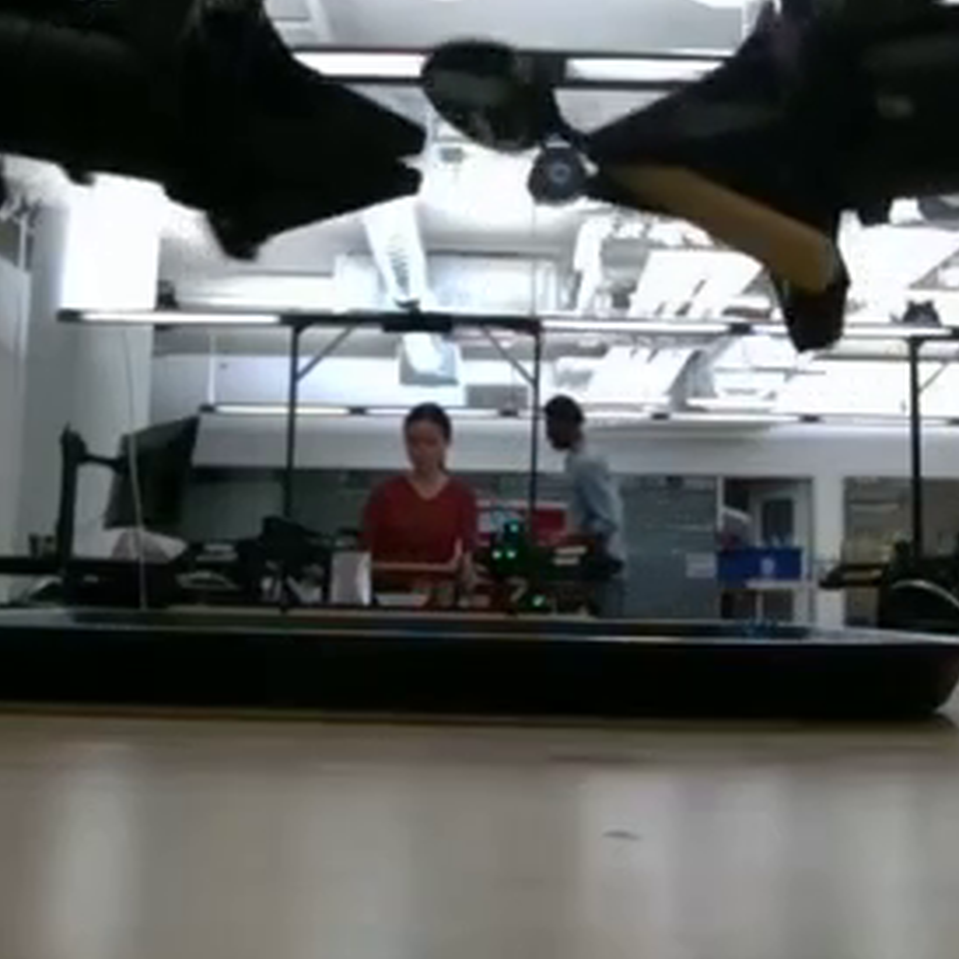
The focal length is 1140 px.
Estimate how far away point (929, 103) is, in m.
0.38
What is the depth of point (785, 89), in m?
0.37
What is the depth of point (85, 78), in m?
0.43
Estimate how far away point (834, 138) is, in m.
0.39
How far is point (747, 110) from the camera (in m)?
0.40
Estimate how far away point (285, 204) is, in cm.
48.4
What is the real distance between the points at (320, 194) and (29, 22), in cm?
12.7
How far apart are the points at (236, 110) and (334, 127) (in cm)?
3.9
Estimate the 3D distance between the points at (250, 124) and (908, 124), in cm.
23.3
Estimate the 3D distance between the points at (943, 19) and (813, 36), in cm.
6.0
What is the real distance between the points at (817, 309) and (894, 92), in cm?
8.6
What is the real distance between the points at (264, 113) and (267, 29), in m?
0.03
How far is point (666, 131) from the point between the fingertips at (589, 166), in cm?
3.2
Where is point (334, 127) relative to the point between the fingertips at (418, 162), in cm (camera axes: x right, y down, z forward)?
-3.0, -0.5, -3.1
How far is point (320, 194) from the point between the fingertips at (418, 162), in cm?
4.7
